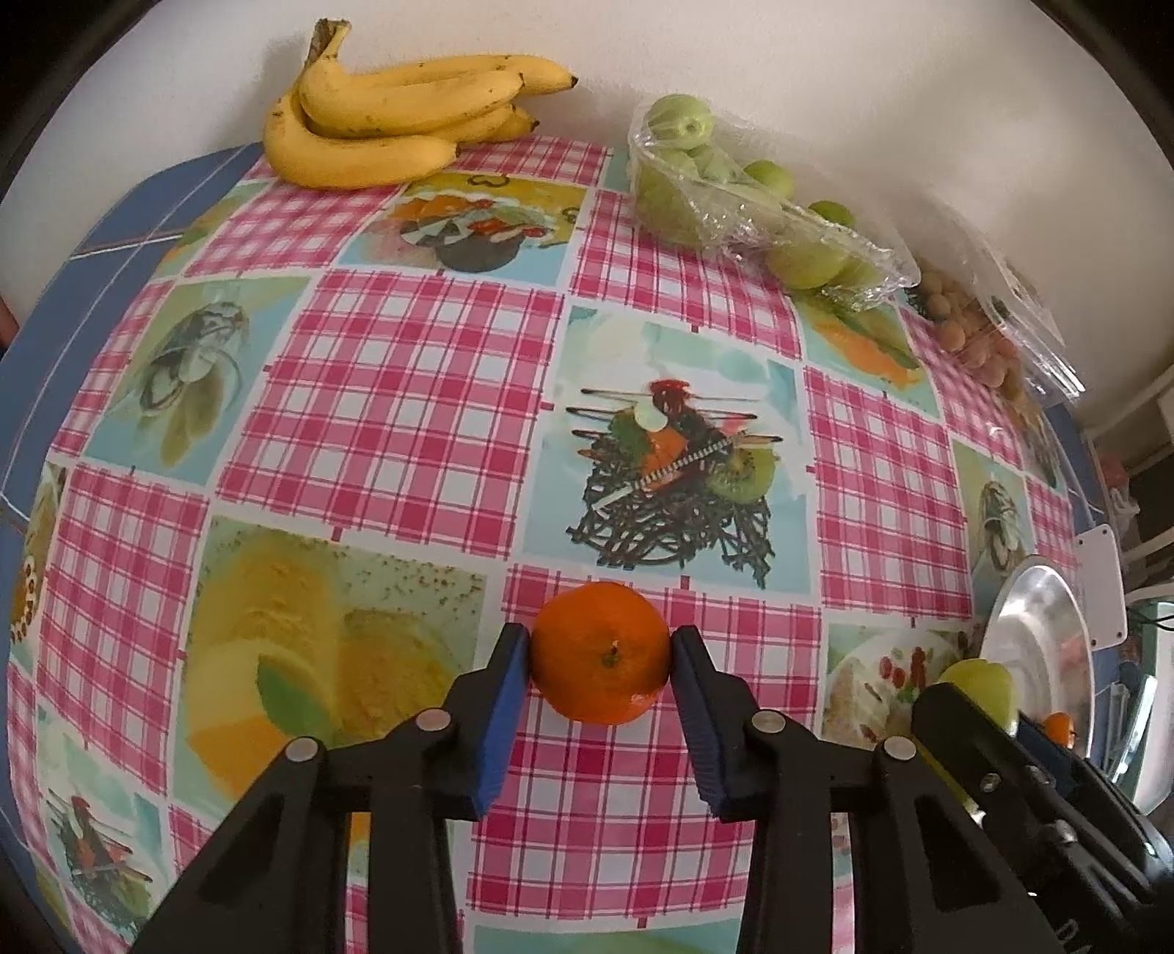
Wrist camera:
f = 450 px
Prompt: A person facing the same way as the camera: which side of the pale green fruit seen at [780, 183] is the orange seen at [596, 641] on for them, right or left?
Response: left

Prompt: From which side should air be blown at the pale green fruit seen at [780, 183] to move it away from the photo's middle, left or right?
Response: left

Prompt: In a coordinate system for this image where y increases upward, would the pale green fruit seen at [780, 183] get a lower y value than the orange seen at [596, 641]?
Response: no

